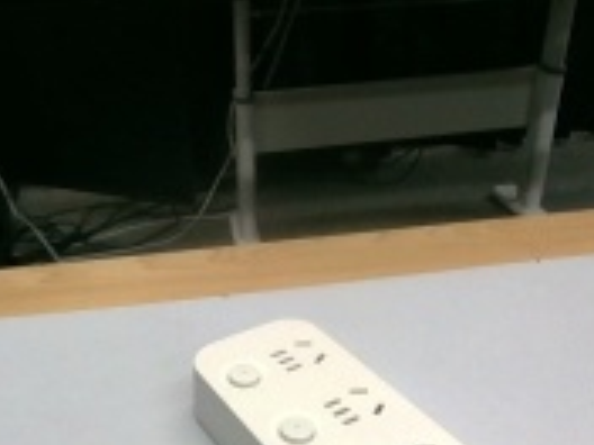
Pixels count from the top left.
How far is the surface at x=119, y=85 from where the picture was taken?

around 2.131 meters

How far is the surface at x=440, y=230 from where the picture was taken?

around 0.575 meters

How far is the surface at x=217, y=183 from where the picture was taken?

around 2.349 meters

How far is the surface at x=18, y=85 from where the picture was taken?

around 2.124 meters

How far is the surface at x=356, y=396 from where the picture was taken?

around 0.324 meters

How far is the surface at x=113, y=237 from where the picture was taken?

around 2.094 meters

